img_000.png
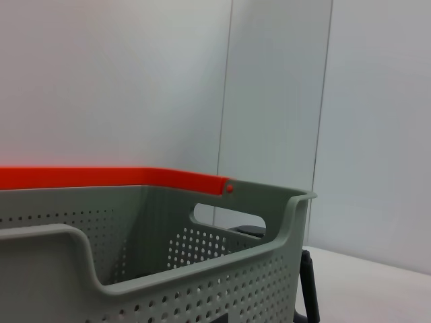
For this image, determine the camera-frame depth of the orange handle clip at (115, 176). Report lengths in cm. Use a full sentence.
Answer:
The orange handle clip at (115, 176) has a depth from the camera of 51.0 cm.
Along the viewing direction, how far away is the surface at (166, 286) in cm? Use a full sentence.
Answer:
From where the picture was taken, the surface at (166, 286) is about 24.3 cm away.
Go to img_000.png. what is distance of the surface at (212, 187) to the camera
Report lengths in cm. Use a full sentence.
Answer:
From where the picture was taken, the surface at (212, 187) is about 50.6 cm away.
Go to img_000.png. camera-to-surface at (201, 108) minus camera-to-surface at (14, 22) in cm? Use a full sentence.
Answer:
The offset in depth of the surface at (201, 108) relative to the surface at (14, 22) is 23.2 cm.
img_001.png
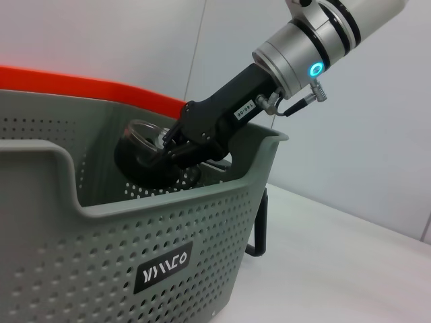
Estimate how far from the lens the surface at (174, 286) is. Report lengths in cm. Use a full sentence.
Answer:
The surface at (174, 286) sits 30.4 cm from the camera.
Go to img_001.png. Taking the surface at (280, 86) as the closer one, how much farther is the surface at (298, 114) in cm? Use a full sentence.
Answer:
How much farther the surface at (298, 114) is than the surface at (280, 86) from the camera: 58.5 cm.
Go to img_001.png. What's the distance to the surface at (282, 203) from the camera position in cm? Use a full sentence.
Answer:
The range from the camera to the surface at (282, 203) is 87.5 cm.
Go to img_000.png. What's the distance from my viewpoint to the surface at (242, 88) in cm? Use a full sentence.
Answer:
From the lens, the surface at (242, 88) is about 72.6 cm away.
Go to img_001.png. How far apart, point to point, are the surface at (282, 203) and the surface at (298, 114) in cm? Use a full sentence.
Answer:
A straight line from the surface at (282, 203) to the surface at (298, 114) would be 22.5 cm long.
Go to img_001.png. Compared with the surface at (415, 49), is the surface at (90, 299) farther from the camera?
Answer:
No
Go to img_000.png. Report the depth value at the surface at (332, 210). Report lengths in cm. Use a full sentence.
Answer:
The surface at (332, 210) appears at a camera distance of 95.8 cm.
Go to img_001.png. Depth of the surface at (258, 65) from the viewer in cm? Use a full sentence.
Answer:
Along the camera's viewing axis, the surface at (258, 65) is 38.6 cm out.
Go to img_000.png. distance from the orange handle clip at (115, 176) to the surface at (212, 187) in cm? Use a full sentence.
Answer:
The segment joining the orange handle clip at (115, 176) and the surface at (212, 187) has a length of 12.1 cm.
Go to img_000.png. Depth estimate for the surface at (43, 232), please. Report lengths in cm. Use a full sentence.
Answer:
The surface at (43, 232) sits 18.1 cm from the camera.
